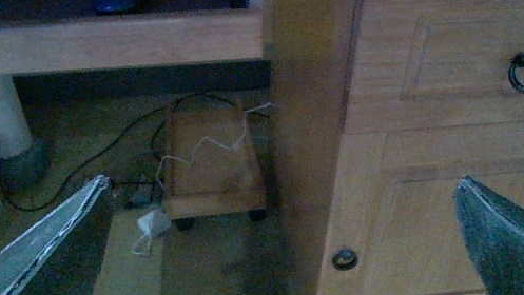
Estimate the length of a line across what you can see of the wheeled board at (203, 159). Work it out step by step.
Real span ≈ 24.3 cm
Edge pixels: (164, 164), (255, 153)
Span in the image = √((255 − 164)² + (164 − 153)²) = 92 px
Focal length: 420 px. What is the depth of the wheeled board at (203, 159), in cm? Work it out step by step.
Depth = focal length × real span ÷ span in the image = 420 × 24.3 ÷ 92 = 110.9 cm
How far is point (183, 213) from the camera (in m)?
1.017
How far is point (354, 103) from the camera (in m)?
0.490
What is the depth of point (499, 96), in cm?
50.2
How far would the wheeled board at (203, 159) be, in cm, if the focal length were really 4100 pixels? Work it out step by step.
Depth = focal length × real span ÷ span in the image = 4100 × 24.3 ÷ 92 = 1082.9 cm
